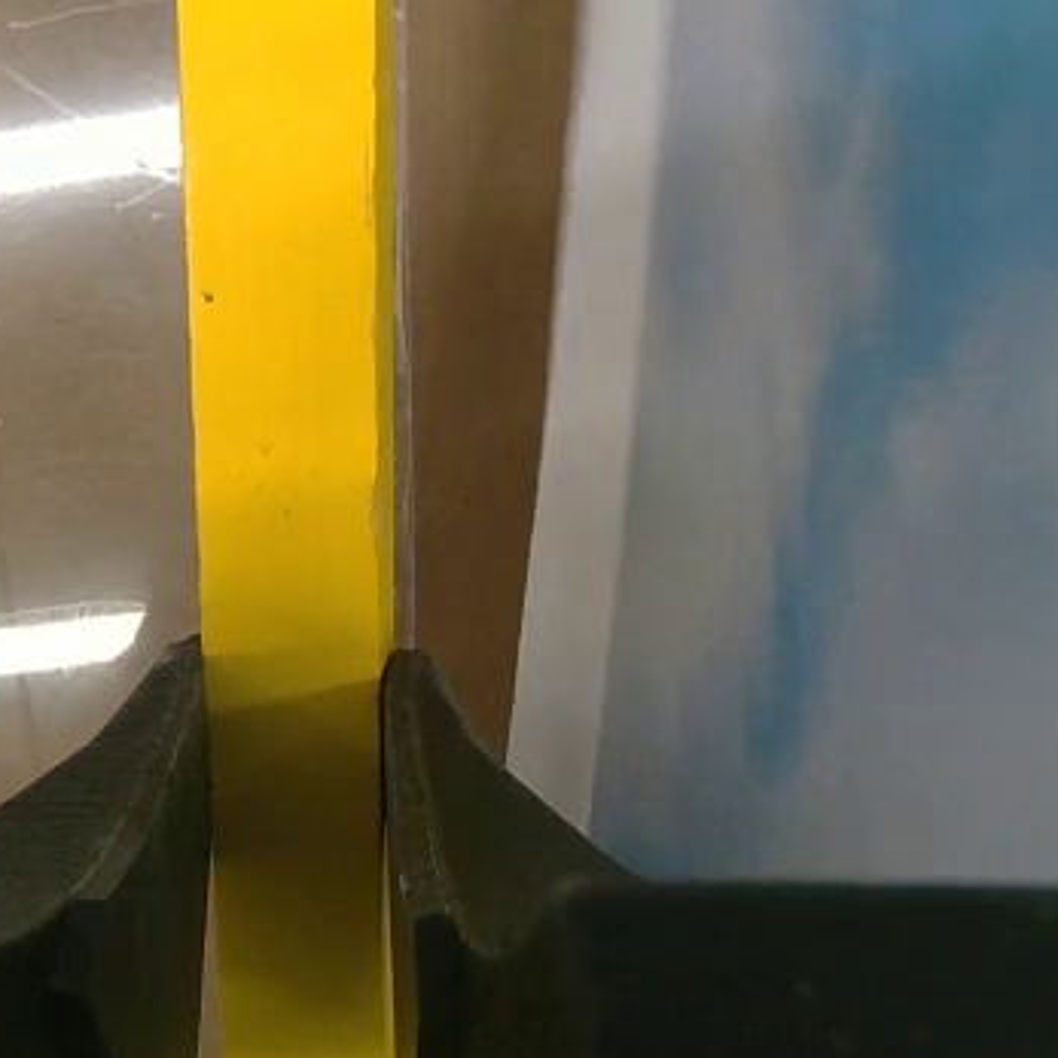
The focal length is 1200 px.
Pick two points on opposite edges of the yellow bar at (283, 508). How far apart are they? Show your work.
Actual size ≈ 2.1 cm
Edge pixels: (199, 511), (391, 505)
Size in the image = √((391 − 199)² + (511 − 505)²) = 192 px
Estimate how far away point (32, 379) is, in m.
0.20
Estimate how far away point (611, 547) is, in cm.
21.2
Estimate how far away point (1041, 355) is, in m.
0.21
